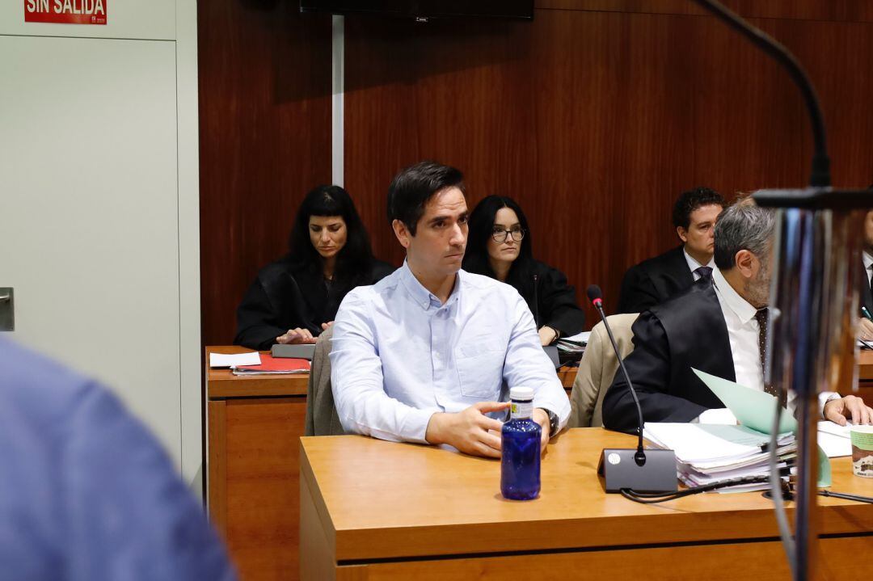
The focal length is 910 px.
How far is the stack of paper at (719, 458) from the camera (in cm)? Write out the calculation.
Edge pixels: (647, 442), (795, 446)
Real span ~ 29.8 cm
Apparent span = sqrt((795 - 647)**2 + (446 - 442)**2) = 148 px
Distance = focal length * real span / apparent span = 910 * 29.8 / 148 = 183.2 cm
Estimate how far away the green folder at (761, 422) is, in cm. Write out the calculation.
Edge pixels: (693, 368), (830, 474)
Real span ~ 35.9 cm
Apparent span = sqrt((830 - 693)**2 + (474 - 368)**2) = 173 px
Distance = focal length * real span / apparent span = 910 * 35.9 / 173 = 188.8 cm
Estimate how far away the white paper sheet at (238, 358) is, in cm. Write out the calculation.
Edge pixels: (209, 360), (260, 359)
Real span ~ 19.6 cm
Apparent span = sqrt((260 - 209)**2 + (360 - 359)**2) = 51 px
Distance = focal length * real span / apparent span = 910 * 19.6 / 51 = 349.7 cm
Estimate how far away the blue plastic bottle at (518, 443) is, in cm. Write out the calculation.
Edge pixels: (521, 386), (520, 500)
Real span ~ 21.2 cm
Apparent span = sqrt((521 - 520)**2 + (500 - 386)**2) = 114 px
Distance = focal length * real span / apparent span = 910 * 21.2 / 114 = 169.2 cm
